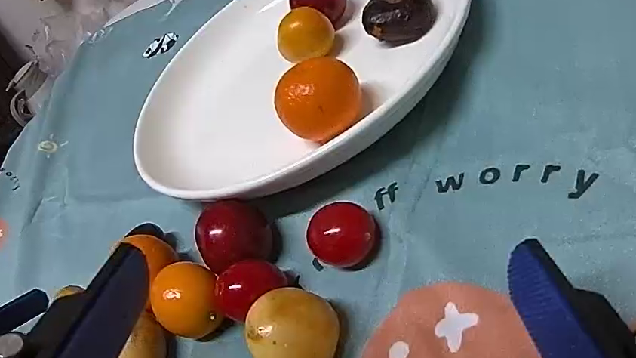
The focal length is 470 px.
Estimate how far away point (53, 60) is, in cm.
110.7
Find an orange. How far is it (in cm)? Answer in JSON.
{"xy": [319, 90], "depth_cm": 23.1}
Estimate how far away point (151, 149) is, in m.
0.31
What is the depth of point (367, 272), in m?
0.19
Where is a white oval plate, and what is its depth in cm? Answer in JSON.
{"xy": [210, 137], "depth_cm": 32.3}
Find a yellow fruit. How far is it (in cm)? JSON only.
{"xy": [293, 328], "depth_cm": 15.5}
